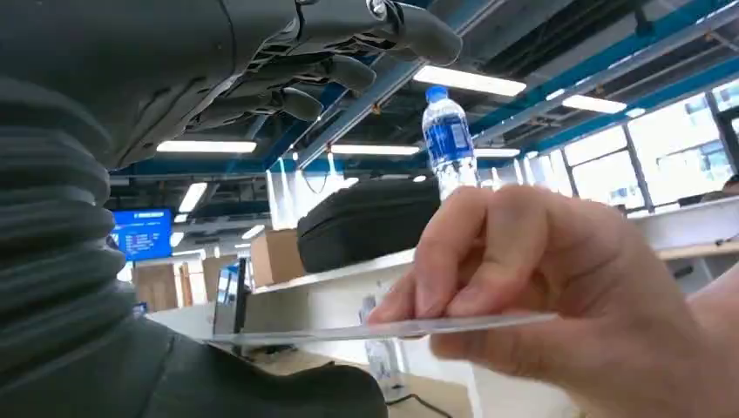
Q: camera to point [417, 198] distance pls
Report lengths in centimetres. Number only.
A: 56.3
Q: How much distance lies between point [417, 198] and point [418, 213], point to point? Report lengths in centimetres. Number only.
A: 2.2
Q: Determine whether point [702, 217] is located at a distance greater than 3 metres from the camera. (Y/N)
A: N
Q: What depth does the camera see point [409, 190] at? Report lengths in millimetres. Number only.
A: 564
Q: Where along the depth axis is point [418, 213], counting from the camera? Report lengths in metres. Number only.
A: 0.562
